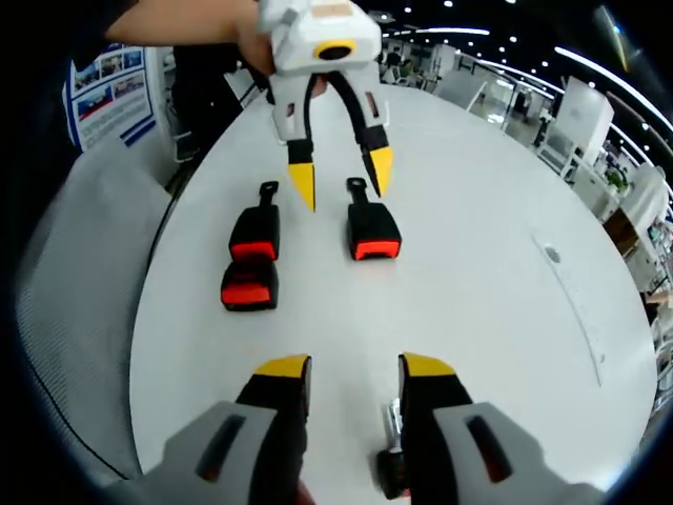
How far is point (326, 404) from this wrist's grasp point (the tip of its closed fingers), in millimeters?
54

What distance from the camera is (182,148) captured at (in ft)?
4.352

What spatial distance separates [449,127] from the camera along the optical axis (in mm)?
594

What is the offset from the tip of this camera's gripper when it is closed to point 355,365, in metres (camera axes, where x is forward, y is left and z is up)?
(0.037, -0.006, -0.024)

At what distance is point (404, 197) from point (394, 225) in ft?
0.350

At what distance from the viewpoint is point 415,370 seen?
0.292ft

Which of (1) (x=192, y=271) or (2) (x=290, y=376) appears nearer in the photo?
(2) (x=290, y=376)

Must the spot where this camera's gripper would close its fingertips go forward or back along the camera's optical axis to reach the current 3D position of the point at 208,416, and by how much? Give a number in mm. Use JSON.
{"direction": "back", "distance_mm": 77}

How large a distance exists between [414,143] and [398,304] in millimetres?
413

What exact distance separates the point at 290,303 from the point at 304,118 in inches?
6.38

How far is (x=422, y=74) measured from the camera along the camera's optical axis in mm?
3696

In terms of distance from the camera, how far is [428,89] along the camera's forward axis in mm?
3877

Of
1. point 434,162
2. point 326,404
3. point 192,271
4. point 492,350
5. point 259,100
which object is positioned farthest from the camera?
point 259,100

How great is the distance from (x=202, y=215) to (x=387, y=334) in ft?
0.933

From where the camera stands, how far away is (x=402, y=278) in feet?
0.712

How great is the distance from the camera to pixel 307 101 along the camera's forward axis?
155 millimetres

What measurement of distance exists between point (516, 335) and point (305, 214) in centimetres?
28.7

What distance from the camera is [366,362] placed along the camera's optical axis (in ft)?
0.538

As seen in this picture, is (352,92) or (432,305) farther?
(432,305)

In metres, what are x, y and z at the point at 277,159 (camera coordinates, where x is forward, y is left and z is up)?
(0.369, 0.122, 0.181)

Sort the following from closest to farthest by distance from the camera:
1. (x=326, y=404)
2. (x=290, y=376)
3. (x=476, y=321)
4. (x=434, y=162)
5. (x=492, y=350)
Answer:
1. (x=290, y=376)
2. (x=326, y=404)
3. (x=492, y=350)
4. (x=476, y=321)
5. (x=434, y=162)

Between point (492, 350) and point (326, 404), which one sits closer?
point (326, 404)

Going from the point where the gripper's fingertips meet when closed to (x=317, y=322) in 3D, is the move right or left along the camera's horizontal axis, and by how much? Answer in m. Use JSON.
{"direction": "left", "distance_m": 0.027}

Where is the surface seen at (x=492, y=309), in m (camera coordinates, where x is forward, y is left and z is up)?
(0.194, -0.159, -0.056)

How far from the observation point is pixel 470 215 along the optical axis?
0.956ft

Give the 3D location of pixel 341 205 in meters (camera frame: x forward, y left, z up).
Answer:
(0.284, 0.003, 0.067)

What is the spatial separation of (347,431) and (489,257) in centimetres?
25.1
